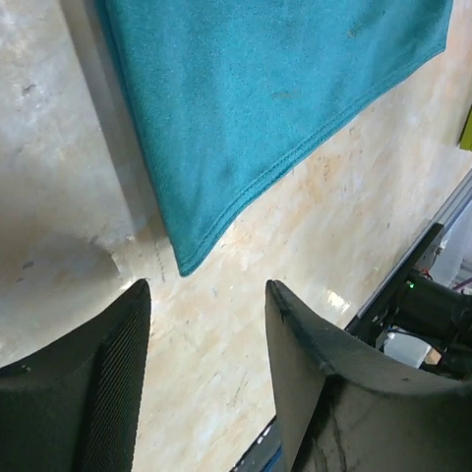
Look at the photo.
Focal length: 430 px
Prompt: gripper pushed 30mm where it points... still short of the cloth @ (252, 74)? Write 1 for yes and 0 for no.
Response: 1

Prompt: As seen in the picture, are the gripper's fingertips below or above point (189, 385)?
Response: In the picture, the gripper's fingertips are above point (189, 385).

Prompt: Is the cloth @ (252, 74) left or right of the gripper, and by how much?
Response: From here, 1.6cm right.

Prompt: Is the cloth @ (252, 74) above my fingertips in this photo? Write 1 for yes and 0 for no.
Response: 1.

